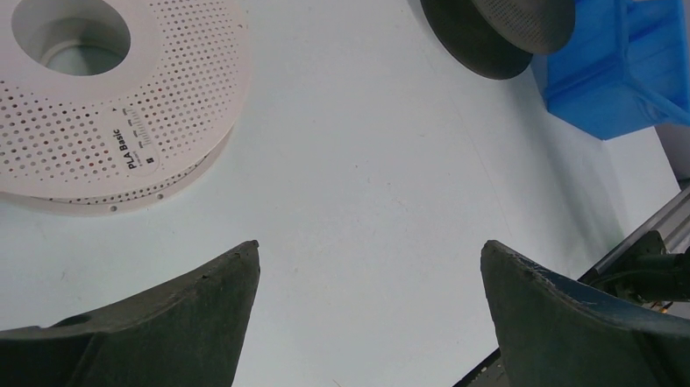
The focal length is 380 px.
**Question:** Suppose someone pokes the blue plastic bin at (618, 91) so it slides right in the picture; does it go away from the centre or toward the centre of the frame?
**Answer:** away from the centre

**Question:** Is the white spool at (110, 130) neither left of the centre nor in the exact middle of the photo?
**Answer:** no

